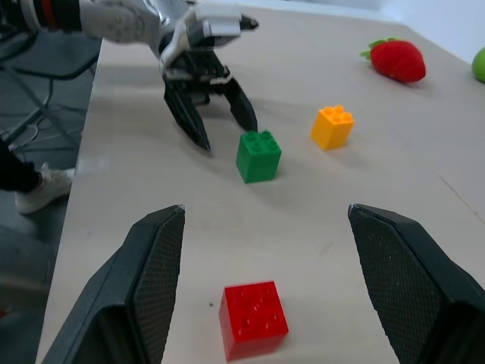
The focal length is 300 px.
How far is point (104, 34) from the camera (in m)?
0.325
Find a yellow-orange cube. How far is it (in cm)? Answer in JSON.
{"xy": [334, 123], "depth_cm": 33.0}
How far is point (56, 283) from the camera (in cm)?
19.7
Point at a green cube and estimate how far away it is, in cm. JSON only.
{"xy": [258, 152], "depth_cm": 27.1}
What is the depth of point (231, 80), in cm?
34.7
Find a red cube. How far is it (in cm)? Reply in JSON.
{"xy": [251, 316], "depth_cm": 16.3}
